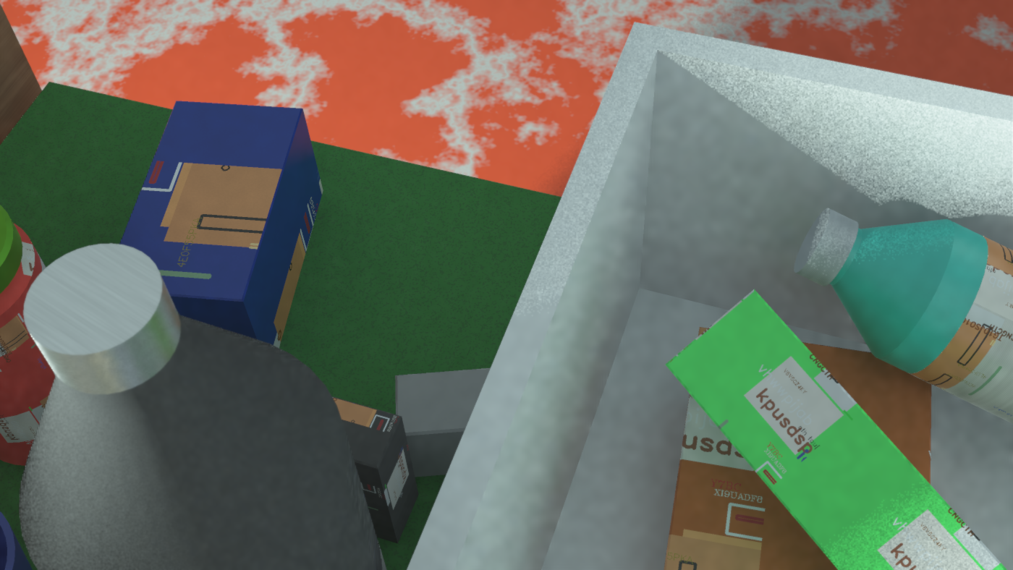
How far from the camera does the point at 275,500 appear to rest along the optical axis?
30.5 cm

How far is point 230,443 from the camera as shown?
29.4cm

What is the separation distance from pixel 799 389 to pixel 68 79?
59.56 inches

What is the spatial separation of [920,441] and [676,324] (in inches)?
6.00

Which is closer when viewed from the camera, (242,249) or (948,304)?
(948,304)

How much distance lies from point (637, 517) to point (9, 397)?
0.288 meters

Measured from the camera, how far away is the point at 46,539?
0.306 m

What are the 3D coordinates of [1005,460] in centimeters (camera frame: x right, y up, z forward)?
(23.4, -8.2, 57.5)

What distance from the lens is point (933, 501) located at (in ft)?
1.418

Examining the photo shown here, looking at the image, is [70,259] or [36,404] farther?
[36,404]

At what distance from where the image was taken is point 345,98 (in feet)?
5.551

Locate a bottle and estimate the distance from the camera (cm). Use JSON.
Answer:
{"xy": [924, 300], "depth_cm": 48.0}

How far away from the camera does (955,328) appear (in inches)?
18.91

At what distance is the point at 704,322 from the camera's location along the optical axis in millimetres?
629

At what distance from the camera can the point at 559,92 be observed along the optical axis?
5.516 ft

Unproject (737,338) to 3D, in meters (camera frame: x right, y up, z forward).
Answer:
(0.088, -0.020, 0.464)

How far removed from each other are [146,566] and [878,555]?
0.260m
